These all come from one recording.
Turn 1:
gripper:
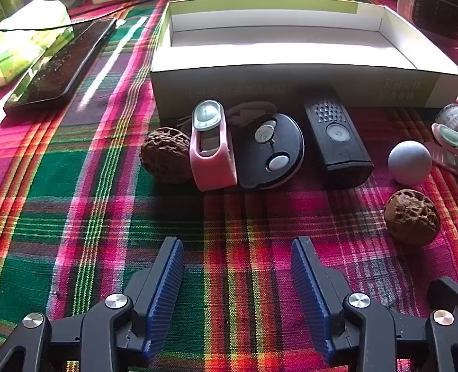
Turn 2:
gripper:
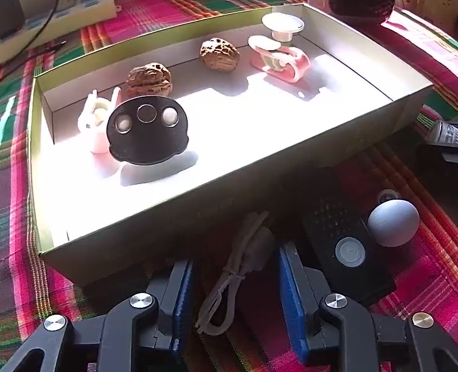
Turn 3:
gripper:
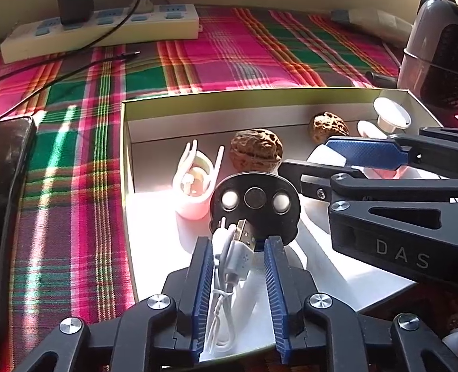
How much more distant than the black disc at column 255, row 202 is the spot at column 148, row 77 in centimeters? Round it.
The gap is 10 cm.
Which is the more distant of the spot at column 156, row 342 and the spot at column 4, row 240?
The more distant is the spot at column 4, row 240.
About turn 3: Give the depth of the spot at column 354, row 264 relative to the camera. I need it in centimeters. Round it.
That's 15 cm.
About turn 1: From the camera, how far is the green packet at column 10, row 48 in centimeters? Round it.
Its depth is about 22 cm.
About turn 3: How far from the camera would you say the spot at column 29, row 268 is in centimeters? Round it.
About 13 cm from the camera.
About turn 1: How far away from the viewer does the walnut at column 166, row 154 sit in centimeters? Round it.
The walnut at column 166, row 154 sits about 13 cm away.
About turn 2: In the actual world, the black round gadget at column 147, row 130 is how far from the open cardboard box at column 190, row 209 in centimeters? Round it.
About 6 cm.
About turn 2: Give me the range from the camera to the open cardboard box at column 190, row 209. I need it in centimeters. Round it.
That's 12 cm.
